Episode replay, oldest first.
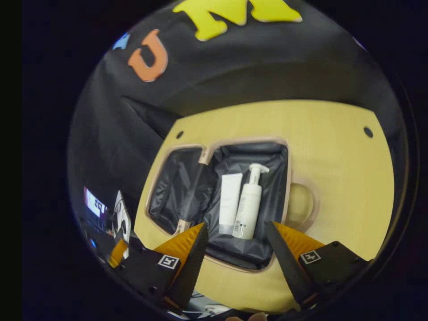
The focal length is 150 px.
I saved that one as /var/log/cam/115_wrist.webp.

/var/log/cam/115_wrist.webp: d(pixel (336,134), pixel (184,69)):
62.2 centimetres
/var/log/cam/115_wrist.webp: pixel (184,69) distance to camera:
50.2 centimetres
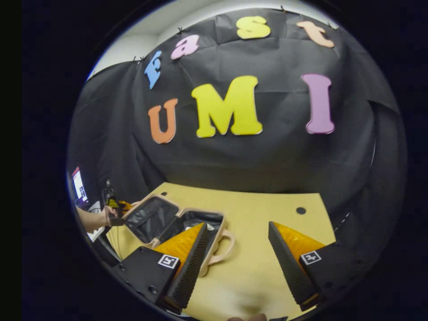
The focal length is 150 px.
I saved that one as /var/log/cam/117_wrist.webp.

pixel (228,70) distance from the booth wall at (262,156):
53.5 centimetres
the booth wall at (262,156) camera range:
70.8 centimetres
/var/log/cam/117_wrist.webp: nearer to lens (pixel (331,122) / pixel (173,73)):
pixel (331,122)
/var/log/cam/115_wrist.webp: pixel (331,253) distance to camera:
5.1 centimetres
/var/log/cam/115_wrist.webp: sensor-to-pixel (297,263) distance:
5.7 centimetres
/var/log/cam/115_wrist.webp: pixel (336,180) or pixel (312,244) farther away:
pixel (336,180)
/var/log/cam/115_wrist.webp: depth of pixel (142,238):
41.7 centimetres
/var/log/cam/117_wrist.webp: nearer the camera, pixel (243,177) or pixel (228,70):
pixel (228,70)
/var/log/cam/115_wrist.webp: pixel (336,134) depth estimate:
31.2 centimetres
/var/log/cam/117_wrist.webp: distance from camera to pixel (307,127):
55.5 centimetres
